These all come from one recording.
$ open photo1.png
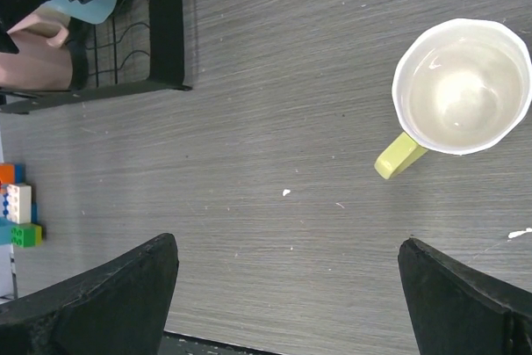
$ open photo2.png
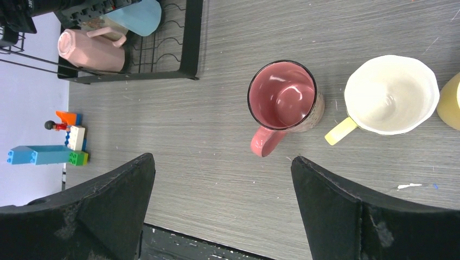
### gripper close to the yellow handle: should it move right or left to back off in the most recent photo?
left

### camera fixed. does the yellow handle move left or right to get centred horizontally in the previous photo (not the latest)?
left

